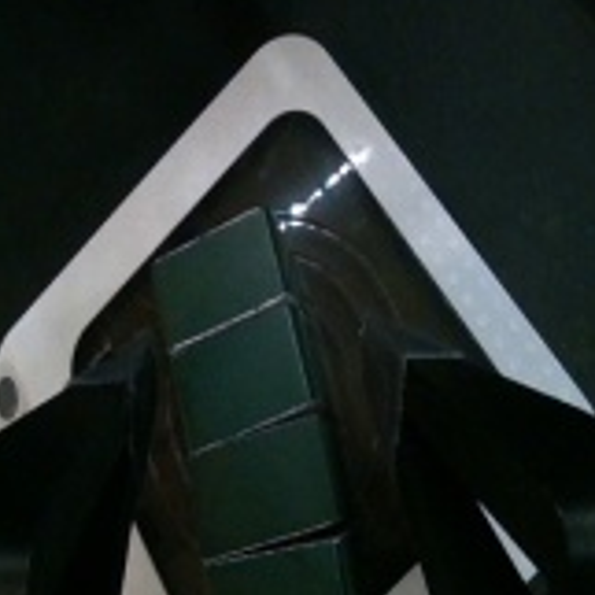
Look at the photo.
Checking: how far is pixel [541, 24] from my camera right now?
0.239 m.
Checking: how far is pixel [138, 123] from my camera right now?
0.263 m.
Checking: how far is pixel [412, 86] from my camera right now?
0.243 m.
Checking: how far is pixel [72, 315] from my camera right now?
0.211 m.
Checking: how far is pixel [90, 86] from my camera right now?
0.272 m.
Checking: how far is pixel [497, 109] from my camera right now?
0.235 m.
